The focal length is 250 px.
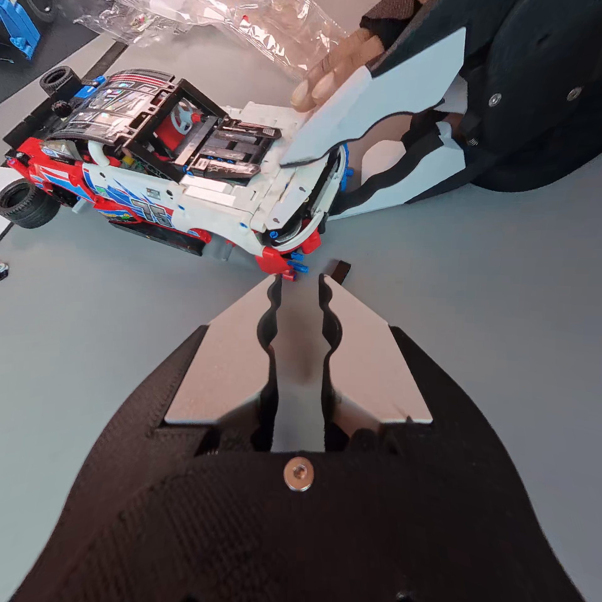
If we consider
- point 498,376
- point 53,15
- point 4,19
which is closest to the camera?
point 498,376

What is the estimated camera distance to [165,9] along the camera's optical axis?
0.32m

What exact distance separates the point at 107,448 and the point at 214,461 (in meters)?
0.03

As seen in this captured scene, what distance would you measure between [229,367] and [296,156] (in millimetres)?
130

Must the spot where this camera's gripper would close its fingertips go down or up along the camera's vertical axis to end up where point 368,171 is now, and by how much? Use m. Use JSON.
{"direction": "up", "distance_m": 0.084}

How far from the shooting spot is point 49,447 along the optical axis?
161 mm

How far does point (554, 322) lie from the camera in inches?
5.84

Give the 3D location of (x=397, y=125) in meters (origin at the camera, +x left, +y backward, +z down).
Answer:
(-0.086, -0.227, -0.158)

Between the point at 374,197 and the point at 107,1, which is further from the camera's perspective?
the point at 107,1

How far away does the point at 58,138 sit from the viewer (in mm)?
170

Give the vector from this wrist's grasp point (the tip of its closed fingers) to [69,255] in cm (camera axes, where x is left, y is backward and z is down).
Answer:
(20.4, -7.0, -2.6)

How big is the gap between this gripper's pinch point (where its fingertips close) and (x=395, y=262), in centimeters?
7.2

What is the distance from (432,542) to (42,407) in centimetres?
23.9

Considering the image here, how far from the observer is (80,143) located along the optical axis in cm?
17.3

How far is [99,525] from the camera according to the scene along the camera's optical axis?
0.05 m

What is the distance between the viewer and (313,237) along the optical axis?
0.17m

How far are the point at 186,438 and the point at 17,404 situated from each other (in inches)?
8.25

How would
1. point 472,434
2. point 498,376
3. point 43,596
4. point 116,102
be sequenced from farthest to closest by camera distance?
point 116,102 > point 498,376 > point 472,434 > point 43,596

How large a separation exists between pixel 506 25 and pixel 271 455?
18.2 cm

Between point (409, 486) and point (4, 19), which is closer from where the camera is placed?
point (409, 486)

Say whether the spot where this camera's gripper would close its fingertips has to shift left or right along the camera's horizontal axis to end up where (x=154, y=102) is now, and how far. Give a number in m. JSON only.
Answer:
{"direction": "left", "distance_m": 0.098}

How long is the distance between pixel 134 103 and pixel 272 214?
125mm

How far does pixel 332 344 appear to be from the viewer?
10.4 centimetres

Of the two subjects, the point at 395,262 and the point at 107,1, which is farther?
the point at 107,1

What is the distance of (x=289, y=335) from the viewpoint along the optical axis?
0.17 metres

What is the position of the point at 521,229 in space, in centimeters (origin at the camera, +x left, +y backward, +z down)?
(-15.1, -17.3, -4.9)

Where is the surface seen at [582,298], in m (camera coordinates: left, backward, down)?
(-0.168, -0.151, -0.001)
